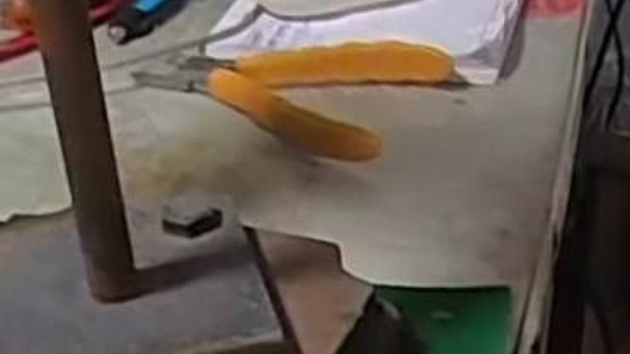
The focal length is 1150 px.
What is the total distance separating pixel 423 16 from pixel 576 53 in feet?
0.26

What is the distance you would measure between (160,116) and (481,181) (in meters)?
0.15

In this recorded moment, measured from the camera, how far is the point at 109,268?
1.076 ft

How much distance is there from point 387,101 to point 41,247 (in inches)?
7.95

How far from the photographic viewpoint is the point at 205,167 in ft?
1.54

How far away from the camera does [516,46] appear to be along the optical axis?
0.54m

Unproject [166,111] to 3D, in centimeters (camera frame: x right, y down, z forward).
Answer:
(-6.6, -2.9, 51.4)

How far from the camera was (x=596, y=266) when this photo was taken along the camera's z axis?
3.411ft

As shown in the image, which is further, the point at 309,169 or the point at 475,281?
the point at 309,169

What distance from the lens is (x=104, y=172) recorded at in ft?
1.04

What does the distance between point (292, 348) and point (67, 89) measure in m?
0.09

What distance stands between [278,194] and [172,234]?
0.339ft

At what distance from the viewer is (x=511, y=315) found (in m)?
0.38

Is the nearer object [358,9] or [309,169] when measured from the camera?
[309,169]

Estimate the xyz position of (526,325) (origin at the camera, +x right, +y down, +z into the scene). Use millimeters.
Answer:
(71, 50, 380)

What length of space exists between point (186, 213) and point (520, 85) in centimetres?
21.2

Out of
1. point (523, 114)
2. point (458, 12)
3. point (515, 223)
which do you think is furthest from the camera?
point (458, 12)

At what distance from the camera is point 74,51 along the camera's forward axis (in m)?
0.29

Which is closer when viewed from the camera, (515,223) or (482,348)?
(482,348)

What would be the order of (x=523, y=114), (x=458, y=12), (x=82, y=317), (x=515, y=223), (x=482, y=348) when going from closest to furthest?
1. (x=82, y=317)
2. (x=482, y=348)
3. (x=515, y=223)
4. (x=523, y=114)
5. (x=458, y=12)

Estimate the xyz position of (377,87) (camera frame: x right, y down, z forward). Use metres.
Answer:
(0.028, -0.040, 0.520)

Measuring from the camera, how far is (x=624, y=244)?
1.04 meters

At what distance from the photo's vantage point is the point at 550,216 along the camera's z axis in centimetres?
44.0
